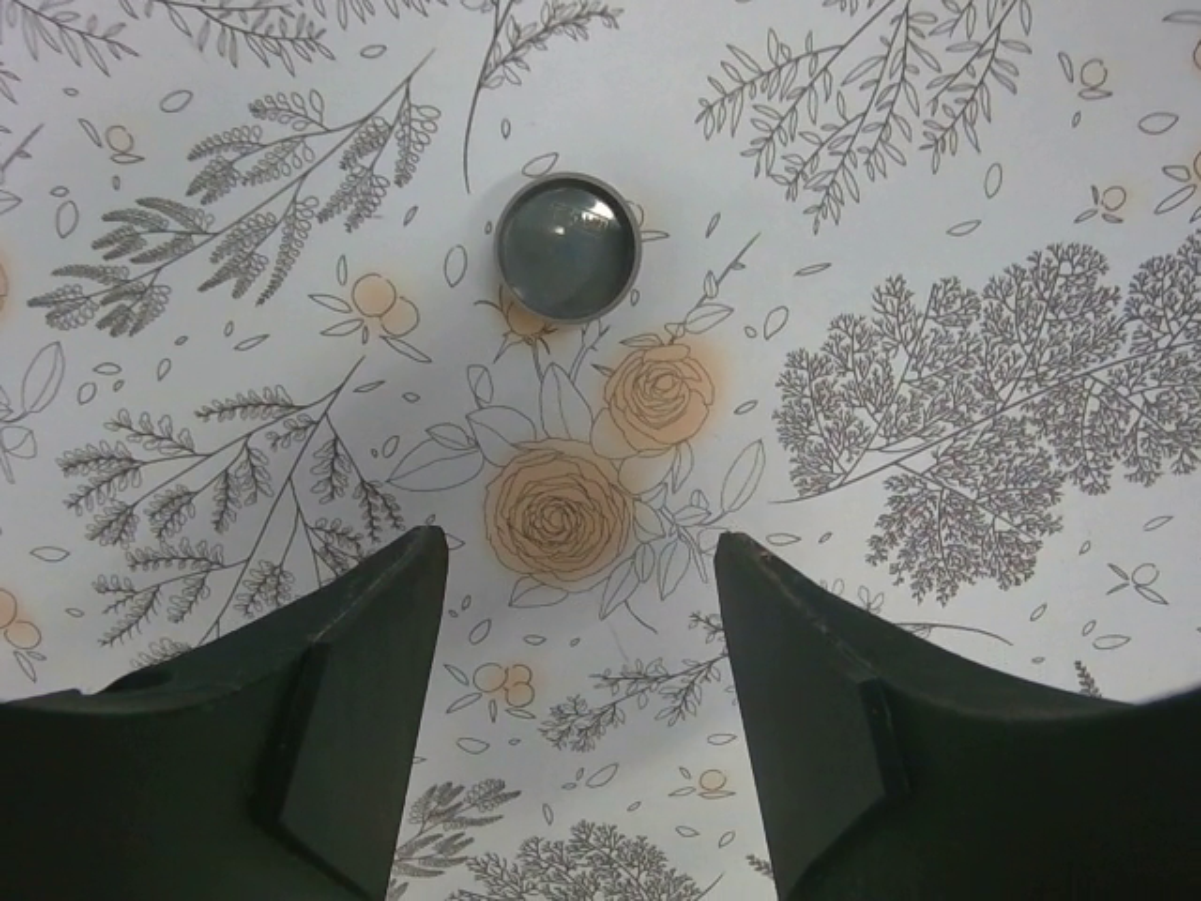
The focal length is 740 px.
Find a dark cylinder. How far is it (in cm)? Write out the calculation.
Position in the image: (565, 246)
Edge pixels: (516, 195), (620, 300)
Size in the image = sqrt((620 - 516)**2 + (300 - 195)**2) = 148 px
Real size ~ 3.2 cm
Distance = focal length * real size / size in the image = 740 * 3.2 / 148 = 16.0 cm
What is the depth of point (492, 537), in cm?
19.5
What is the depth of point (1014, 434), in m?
0.19
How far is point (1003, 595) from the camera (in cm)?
19.9
